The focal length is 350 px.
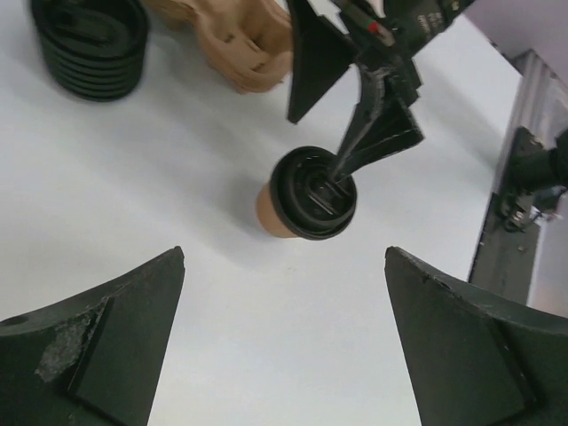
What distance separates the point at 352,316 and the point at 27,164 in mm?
370

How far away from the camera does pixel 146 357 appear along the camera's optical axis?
111 millimetres

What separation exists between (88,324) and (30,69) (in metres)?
0.357

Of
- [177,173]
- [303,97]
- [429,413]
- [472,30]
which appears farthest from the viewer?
[472,30]

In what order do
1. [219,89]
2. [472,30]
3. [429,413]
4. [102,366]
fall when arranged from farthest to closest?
1. [472,30]
2. [219,89]
3. [429,413]
4. [102,366]

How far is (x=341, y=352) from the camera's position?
0.400m

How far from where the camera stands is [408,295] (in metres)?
0.121

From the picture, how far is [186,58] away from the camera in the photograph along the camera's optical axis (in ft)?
1.302

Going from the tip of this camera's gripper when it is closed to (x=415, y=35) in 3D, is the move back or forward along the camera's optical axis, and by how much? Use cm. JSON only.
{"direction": "forward", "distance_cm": 7.8}

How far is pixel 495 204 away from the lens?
562mm

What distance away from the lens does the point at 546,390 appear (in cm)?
6.0

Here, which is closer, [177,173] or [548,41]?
[177,173]

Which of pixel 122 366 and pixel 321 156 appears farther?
pixel 321 156

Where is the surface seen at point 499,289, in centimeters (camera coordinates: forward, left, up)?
(51.8, -32.0, -11.1)

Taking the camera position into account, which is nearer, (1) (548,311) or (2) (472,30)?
(1) (548,311)

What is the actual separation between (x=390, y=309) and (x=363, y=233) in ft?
0.333

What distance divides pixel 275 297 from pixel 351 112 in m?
0.276

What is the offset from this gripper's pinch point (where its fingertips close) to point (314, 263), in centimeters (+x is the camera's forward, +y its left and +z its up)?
(26.1, -3.5, -3.8)

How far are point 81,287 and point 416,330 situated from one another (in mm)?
300

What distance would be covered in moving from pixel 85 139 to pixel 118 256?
118 mm

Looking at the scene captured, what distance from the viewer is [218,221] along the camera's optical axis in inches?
14.72

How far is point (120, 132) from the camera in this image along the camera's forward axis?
0.349 m

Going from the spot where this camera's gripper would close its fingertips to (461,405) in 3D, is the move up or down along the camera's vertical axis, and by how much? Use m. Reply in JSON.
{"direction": "down", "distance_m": 0.029}

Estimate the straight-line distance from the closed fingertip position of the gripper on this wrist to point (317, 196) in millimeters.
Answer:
168

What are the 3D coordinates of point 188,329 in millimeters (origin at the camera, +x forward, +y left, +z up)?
(338, 96, -111)

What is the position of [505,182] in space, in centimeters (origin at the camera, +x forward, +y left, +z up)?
(57.6, -36.6, 5.6)

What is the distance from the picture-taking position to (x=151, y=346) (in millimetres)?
115
